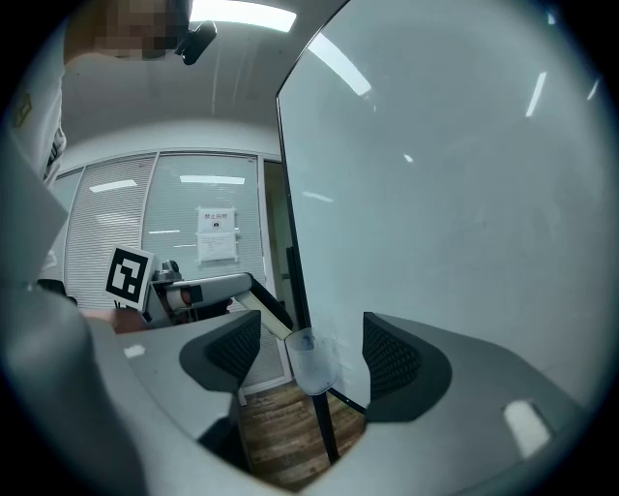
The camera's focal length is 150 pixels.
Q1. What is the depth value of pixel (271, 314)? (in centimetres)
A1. about 18.9 centimetres

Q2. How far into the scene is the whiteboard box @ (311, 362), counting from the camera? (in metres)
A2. about 0.189 metres

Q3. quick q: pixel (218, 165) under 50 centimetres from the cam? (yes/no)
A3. no

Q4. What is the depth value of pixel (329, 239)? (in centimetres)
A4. about 22.4 centimetres

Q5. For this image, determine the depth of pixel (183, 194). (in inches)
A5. about 40.4 inches

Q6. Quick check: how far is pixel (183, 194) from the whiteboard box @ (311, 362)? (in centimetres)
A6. about 155.0 centimetres

